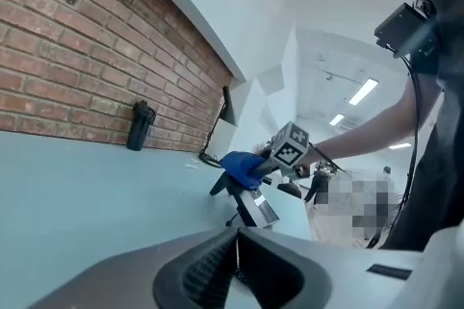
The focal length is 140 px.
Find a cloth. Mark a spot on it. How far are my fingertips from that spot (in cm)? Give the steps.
Where the fingertips would meet: at (246, 220), depth ≈ 11.0 cm
Cloth: at (238, 164), depth ≈ 42.6 cm
Ahead = object depth − fingertip depth = 42.6 − 11.0 = 31.6 cm
Right of the fingertips ≈ -0.4 cm
Down from the fingertips ≈ -2.3 cm
Distance = √(ahead² + right² + down²) = √(31.6² + (-0.4)² + (-2.3)²) = 31.7 cm
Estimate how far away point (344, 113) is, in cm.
448.3
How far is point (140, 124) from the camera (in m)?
0.54
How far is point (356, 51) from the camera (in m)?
1.10
